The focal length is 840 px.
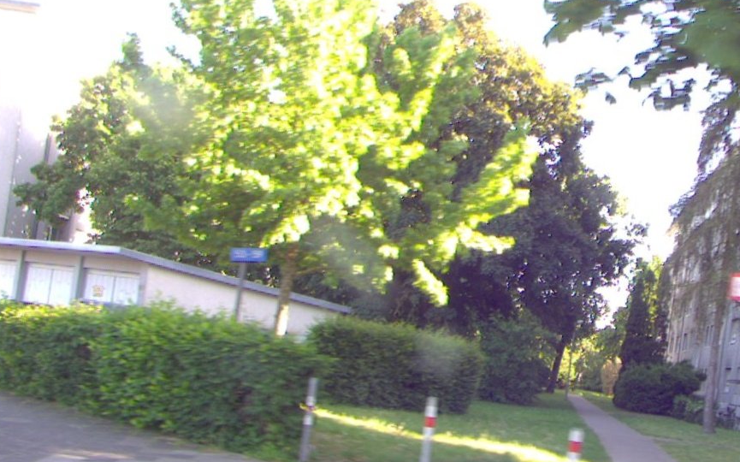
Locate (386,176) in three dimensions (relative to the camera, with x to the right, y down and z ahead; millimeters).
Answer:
(327, -894, 15400)

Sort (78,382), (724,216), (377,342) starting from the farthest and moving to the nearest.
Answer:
1. (724,216)
2. (377,342)
3. (78,382)

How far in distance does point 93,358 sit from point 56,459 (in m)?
3.38

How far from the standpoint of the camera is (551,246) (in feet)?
110

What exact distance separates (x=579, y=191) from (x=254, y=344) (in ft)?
89.7

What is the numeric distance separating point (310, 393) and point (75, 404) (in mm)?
4148

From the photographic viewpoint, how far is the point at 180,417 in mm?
10493

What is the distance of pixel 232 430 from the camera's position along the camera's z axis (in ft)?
32.7

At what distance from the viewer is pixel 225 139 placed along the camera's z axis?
1484cm

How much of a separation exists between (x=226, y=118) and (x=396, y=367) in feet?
25.2

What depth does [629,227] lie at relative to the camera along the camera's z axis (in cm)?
6116

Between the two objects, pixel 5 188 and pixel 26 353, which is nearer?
pixel 26 353

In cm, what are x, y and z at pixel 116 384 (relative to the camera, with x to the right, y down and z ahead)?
(-317, 192, 1145)

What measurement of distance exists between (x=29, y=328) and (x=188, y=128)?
3.63m

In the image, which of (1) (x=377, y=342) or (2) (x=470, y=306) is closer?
(1) (x=377, y=342)

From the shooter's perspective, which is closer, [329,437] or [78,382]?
[329,437]

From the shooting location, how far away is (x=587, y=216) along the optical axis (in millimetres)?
36236

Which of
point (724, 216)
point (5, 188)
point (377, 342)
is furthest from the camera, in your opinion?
point (5, 188)

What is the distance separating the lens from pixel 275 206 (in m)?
13.5

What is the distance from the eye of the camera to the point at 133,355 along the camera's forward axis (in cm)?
1116

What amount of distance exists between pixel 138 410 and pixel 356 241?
5.33 metres

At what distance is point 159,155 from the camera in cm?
1381

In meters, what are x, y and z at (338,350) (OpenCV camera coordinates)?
(-0.64, 2.41, 17.99)
